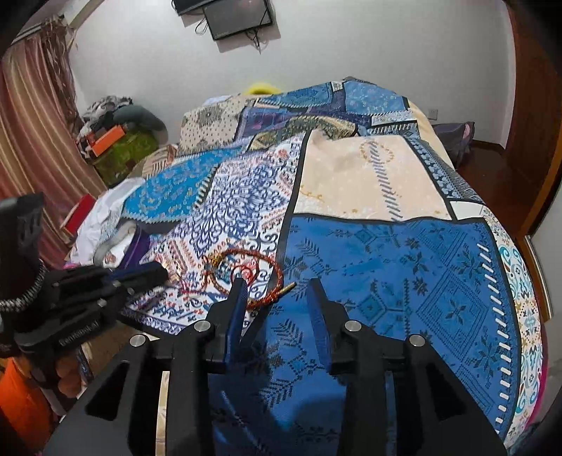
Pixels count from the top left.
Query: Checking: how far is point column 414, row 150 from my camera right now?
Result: 25.6 centimetres
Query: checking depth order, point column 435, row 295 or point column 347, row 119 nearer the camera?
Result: point column 435, row 295
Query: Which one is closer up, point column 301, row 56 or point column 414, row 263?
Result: point column 414, row 263
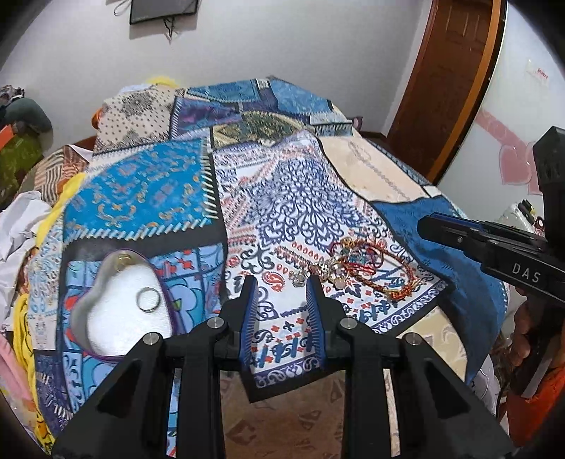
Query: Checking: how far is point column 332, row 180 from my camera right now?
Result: 25.7 centimetres
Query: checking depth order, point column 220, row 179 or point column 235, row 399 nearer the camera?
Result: point column 235, row 399
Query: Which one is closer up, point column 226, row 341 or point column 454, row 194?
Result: point column 226, row 341
